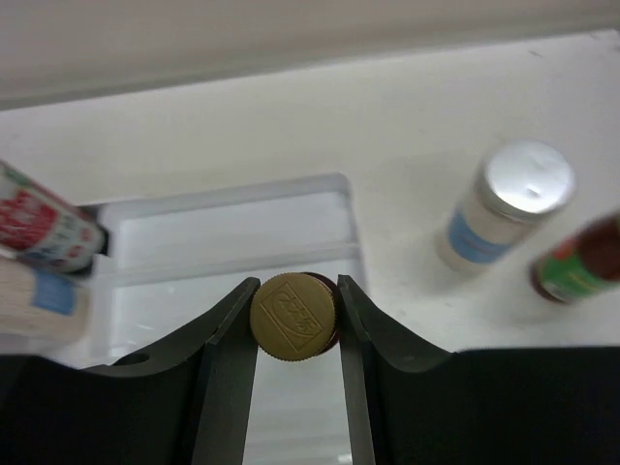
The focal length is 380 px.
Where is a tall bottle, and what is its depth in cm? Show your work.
Pixel: (579, 268)
Endpoints: (570, 237), (601, 292)
Apparent span = sqrt((601 - 570)^2 + (292 - 237)^2) = 63 px
Physical span: about 4.9 cm
Distance from the camera = focal length * physical span / apparent span = 380 * 4.9 / 63 = 29.6 cm
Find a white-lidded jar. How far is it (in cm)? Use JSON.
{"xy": [524, 183], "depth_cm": 24.9}
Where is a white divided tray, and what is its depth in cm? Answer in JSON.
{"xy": [184, 249], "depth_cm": 41.1}
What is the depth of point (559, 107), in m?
0.445
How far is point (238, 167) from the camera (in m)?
0.449
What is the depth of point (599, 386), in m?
0.032
